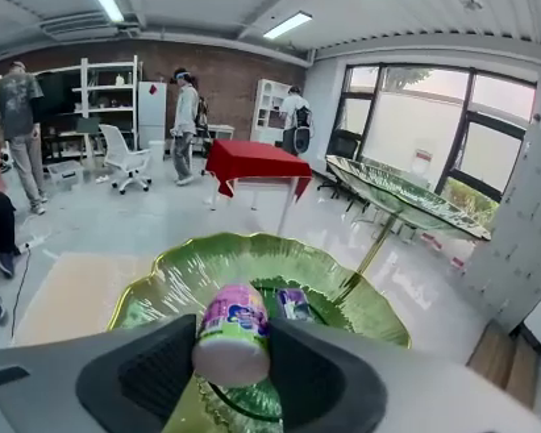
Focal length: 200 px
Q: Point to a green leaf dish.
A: (162, 275)
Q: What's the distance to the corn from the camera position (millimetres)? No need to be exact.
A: no corn in this image
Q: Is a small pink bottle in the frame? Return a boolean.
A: true
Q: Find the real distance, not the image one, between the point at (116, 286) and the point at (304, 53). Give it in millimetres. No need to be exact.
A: about 5780 mm
